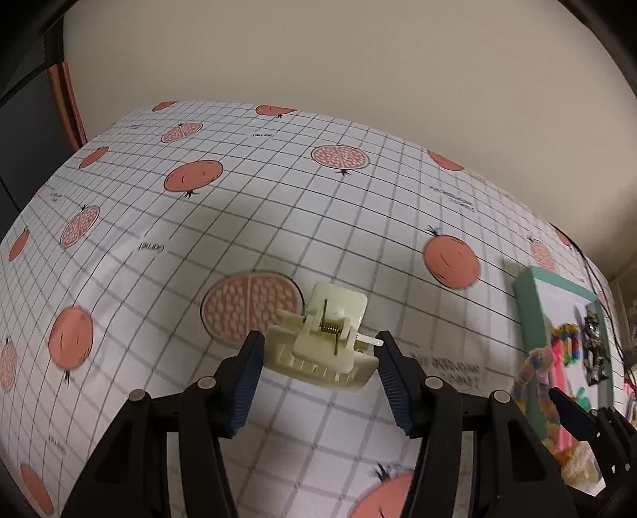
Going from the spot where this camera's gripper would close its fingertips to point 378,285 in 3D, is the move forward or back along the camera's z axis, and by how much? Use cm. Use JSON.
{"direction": "forward", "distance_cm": 5.6}

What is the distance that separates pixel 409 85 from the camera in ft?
0.93

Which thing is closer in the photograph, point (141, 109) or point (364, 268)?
point (364, 268)

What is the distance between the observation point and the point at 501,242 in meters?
0.24

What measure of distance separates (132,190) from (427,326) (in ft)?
1.12

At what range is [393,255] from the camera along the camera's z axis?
0.671 feet

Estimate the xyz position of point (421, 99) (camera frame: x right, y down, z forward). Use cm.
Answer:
(16.7, -28.0, 29.3)

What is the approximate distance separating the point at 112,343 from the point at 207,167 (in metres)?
0.21

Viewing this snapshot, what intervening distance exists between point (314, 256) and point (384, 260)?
0.194 ft

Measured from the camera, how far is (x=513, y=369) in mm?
155

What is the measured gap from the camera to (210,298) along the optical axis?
0.17 meters

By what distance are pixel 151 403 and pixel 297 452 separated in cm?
9.7

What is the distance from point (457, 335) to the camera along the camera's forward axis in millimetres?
169

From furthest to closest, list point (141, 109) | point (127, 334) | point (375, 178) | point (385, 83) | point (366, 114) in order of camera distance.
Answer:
point (141, 109)
point (366, 114)
point (385, 83)
point (375, 178)
point (127, 334)

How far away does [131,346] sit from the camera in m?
0.14

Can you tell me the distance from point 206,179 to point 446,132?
0.37 meters

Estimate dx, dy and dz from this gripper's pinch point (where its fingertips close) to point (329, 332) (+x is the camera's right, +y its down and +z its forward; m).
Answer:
(0.005, -0.012, -0.039)

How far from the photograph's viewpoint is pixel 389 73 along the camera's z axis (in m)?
0.28

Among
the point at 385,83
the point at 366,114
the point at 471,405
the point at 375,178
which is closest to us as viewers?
the point at 471,405

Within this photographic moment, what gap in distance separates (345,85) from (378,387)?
42.4 cm

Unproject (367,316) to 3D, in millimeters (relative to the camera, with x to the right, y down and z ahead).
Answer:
(36, 30, 172)

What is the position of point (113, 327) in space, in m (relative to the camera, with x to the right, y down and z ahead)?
(-0.161, 0.042, 0.140)

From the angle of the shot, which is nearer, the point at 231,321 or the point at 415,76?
the point at 231,321

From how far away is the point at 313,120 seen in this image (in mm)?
329

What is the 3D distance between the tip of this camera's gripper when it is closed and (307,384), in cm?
3.7

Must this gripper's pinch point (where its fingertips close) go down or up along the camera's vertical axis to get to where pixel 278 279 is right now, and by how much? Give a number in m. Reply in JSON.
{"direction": "up", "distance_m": 0.031}
